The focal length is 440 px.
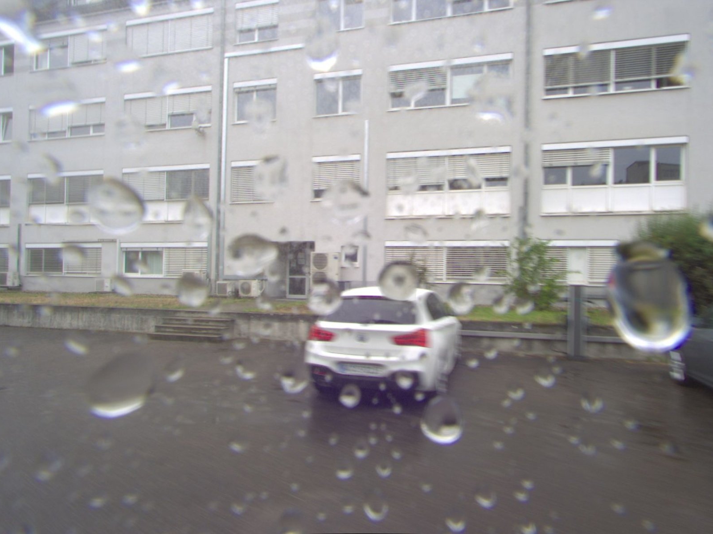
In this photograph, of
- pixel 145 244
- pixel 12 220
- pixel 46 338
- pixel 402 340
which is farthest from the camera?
pixel 12 220

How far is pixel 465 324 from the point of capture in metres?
9.60

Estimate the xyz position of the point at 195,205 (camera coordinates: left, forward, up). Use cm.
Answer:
(662, 1819, 242)

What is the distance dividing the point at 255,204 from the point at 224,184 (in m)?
1.56

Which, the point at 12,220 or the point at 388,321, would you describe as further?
the point at 12,220

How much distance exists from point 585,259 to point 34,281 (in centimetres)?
2300

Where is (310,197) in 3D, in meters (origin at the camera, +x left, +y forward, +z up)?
(1.73, 16.63, 2.52)

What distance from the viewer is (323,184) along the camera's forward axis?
16.6 metres

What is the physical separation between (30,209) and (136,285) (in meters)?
6.83

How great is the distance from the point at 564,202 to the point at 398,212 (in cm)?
555

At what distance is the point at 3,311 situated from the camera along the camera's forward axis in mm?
13301

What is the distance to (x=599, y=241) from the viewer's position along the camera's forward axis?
1389 cm

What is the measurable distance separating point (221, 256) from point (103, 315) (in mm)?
5749

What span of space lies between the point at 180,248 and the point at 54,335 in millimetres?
7589

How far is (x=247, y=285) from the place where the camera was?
1664 centimetres

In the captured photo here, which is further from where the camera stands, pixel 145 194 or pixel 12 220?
pixel 12 220

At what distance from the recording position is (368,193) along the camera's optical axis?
627 inches

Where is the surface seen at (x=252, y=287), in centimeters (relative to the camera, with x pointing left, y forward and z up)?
(392, 1659, -76)

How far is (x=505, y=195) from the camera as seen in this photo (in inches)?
585

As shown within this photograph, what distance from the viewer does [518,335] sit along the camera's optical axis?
9.28 m

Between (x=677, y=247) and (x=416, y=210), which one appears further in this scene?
(x=416, y=210)

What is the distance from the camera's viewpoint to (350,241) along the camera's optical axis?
52.9ft

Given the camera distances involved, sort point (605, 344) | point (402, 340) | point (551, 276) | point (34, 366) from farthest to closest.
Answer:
1. point (551, 276)
2. point (605, 344)
3. point (34, 366)
4. point (402, 340)
